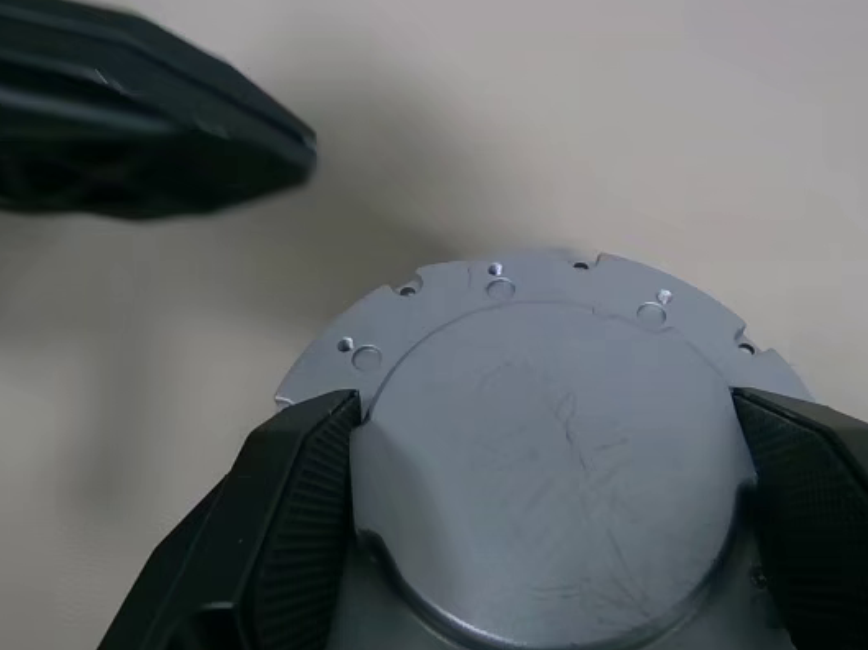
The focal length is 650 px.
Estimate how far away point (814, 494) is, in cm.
7.4
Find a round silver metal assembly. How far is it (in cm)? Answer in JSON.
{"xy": [552, 565], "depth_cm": 8.1}
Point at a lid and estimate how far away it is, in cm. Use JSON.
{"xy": [86, 110], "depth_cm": 8.6}
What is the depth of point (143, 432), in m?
0.133
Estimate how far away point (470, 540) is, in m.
0.083
